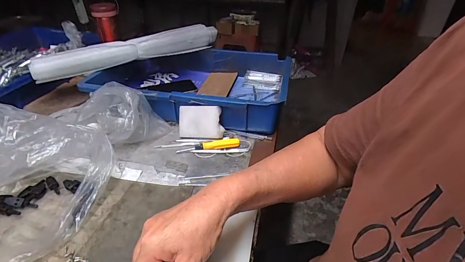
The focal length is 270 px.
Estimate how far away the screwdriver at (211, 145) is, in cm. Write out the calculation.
Edge pixels: (177, 150), (240, 144)
Real size across the view ≈ 11.8 cm
Size in pixels = √((240 − 177)² + (150 − 144)²) = 63 px
Depth = focal length × real size / size in pixels = 270 × 11.8 / 63 = 50.6 cm
